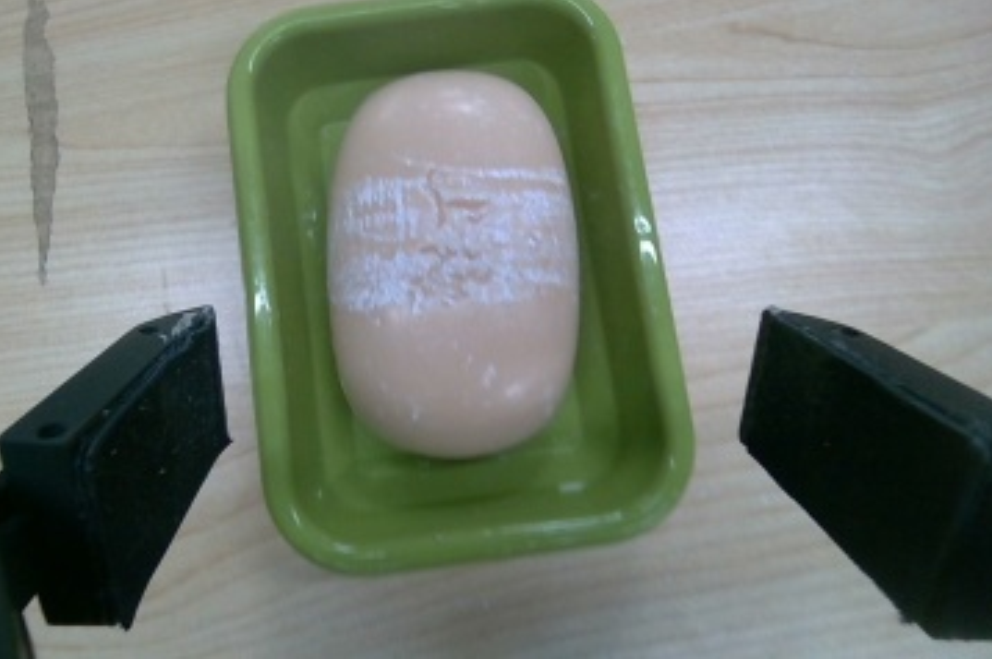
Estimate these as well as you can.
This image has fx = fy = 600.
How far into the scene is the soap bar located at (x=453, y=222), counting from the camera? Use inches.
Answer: That's 5.1 in.
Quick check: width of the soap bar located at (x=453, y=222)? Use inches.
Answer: It measures about 2.2 in.
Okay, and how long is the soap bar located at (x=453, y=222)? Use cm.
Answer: It measures roughly 8.7 cm.
